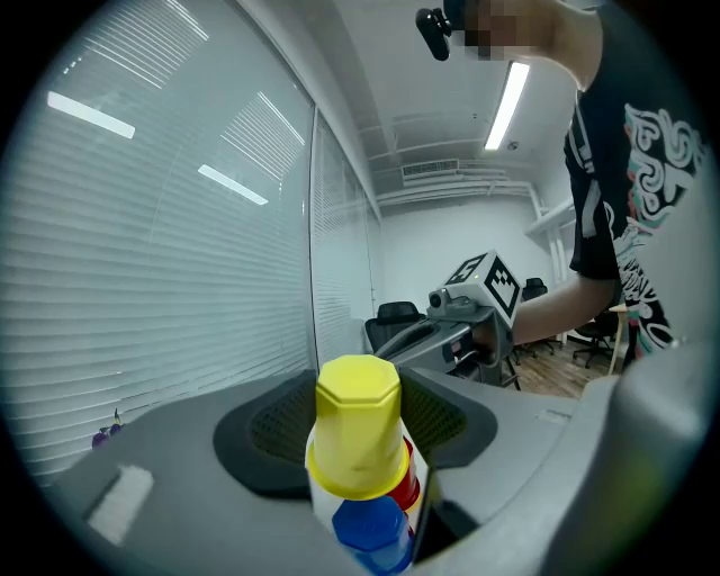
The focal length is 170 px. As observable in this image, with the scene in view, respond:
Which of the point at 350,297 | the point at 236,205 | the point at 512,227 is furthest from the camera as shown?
the point at 512,227

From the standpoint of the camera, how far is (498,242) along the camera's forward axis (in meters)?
2.41

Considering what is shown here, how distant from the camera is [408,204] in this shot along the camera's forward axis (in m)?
2.87

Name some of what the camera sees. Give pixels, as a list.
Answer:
- blue cup (371, 534)
- upturned yellow cup (358, 444)

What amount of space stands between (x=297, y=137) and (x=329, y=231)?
0.50 meters

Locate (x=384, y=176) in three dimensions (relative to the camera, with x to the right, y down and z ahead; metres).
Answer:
(0.420, -1.882, 2.607)

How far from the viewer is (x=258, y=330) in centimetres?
42.2

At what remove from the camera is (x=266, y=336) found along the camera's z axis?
0.45 meters

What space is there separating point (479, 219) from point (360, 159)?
2277 mm

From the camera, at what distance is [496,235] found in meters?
2.43

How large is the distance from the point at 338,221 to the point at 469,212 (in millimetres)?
2777

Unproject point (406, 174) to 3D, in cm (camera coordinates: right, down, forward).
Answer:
(72.7, -171.5, 231.0)

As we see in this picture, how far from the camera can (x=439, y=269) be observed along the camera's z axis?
260.6 cm

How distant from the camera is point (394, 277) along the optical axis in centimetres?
274.3

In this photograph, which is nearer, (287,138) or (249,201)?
(249,201)

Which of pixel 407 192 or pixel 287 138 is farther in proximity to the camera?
pixel 407 192

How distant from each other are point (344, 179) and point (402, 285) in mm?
1870

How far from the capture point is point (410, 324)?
128.0 centimetres
